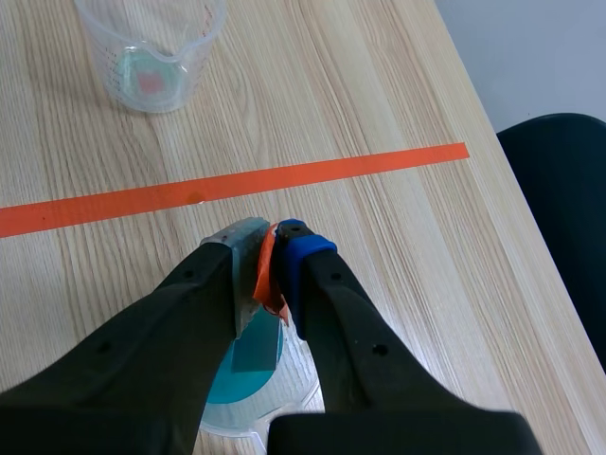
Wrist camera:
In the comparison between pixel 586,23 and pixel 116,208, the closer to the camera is pixel 116,208.
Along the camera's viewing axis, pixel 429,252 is 0.367 metres out.
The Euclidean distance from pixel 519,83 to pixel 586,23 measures 0.186 metres.
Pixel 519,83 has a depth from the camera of 0.945 metres.
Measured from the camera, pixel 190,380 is 0.082 metres away.
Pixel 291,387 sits 0.278 metres from the camera.
